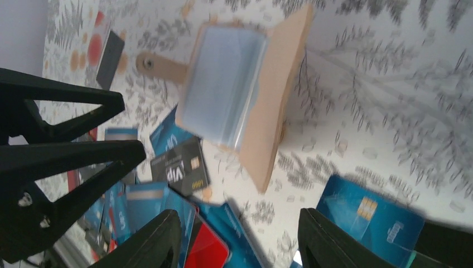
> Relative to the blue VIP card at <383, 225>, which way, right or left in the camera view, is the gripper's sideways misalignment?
left
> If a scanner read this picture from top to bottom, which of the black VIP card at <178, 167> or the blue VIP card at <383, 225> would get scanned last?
the blue VIP card
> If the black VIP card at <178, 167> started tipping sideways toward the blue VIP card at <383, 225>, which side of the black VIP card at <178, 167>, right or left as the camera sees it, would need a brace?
right
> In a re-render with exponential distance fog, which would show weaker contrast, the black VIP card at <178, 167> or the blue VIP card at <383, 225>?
the black VIP card
